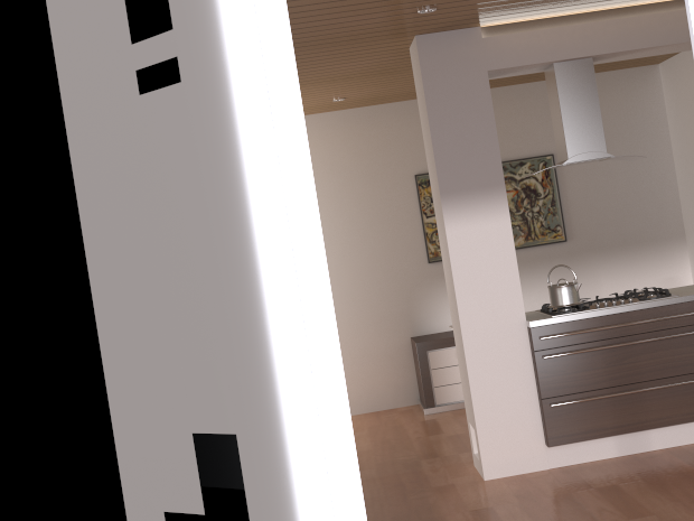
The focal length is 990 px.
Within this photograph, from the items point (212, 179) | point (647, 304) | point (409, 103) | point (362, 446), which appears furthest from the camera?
point (409, 103)

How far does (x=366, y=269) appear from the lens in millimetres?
8865

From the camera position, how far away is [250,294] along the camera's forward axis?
2.46 metres

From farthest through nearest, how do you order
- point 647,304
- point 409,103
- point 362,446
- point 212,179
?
point 409,103 > point 362,446 > point 647,304 > point 212,179

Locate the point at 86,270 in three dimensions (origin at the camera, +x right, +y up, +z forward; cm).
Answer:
(-63, -2, 245)

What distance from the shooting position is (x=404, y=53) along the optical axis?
21.1 ft

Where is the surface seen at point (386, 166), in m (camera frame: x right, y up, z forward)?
(0.36, 0.84, 8.85)

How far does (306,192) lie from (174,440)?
2.26 feet

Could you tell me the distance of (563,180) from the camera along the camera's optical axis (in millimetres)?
8891

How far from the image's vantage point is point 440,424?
25.8ft

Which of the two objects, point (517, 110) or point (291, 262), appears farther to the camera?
point (517, 110)

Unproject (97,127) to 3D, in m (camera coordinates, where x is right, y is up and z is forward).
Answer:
(-0.60, 0.32, 2.44)

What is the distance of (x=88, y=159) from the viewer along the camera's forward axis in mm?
2442

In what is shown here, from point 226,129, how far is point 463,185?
3.62 m

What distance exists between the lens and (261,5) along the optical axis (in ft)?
8.10

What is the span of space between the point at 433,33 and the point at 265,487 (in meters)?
4.00

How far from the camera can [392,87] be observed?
7.93 meters

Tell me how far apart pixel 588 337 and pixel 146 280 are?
3958 mm

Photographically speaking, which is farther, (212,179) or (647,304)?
(647,304)

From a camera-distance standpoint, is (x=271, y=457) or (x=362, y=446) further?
(x=362, y=446)

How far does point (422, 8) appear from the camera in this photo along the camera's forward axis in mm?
5189

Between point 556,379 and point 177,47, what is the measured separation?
158 inches

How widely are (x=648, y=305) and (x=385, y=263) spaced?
131 inches
